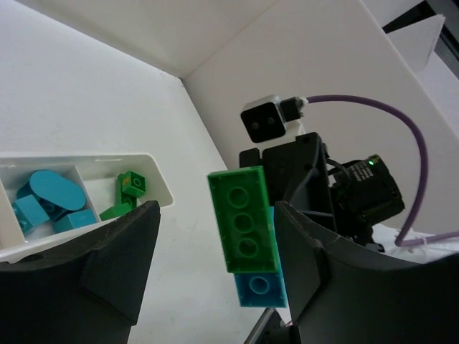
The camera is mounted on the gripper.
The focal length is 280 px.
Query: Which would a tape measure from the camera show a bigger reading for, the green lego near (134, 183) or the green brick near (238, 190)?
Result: the green lego
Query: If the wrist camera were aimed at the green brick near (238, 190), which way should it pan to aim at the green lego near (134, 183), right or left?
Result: left
